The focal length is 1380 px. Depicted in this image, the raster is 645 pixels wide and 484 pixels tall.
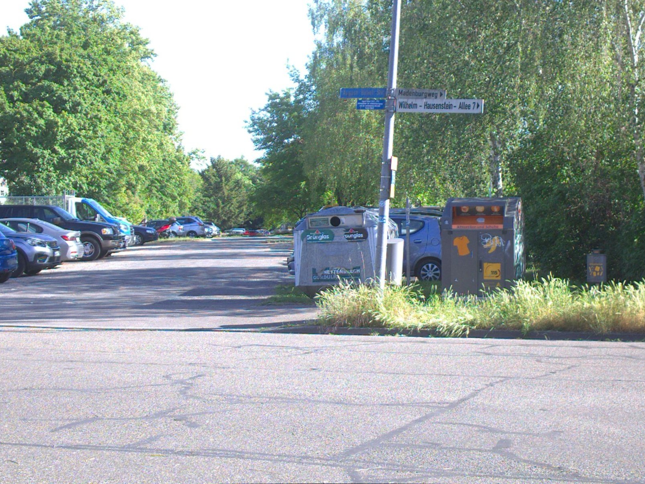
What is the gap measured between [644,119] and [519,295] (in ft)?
18.9

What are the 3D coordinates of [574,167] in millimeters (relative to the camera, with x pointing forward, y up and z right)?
(27142, 1459, 4954)

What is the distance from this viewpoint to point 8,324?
2214 centimetres

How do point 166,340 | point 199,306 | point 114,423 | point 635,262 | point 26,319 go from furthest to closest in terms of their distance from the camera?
point 635,262, point 199,306, point 26,319, point 166,340, point 114,423

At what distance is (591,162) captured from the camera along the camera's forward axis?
27945 mm

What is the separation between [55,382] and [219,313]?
971 cm

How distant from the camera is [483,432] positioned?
9.84m

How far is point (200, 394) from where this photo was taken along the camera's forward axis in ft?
40.0

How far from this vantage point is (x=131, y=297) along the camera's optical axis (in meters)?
26.0

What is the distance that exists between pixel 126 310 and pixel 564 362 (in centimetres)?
1037

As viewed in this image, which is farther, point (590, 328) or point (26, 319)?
point (26, 319)

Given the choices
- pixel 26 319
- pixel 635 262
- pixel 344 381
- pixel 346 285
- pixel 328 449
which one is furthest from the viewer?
pixel 635 262

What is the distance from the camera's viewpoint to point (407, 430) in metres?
9.99

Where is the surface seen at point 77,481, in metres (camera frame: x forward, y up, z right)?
(8.04, -1.38, -1.42)

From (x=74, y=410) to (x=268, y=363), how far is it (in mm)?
3966

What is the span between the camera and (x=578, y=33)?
2310 cm

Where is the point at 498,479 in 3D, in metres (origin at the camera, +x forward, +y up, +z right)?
(8.20, -1.40, 1.05)

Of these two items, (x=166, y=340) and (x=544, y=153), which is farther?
(x=544, y=153)

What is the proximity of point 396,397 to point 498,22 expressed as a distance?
70.5 feet

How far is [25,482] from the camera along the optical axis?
8001 millimetres

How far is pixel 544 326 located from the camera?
18.9 metres

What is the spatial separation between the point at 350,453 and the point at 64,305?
16.2m

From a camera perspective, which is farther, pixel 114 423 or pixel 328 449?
pixel 114 423
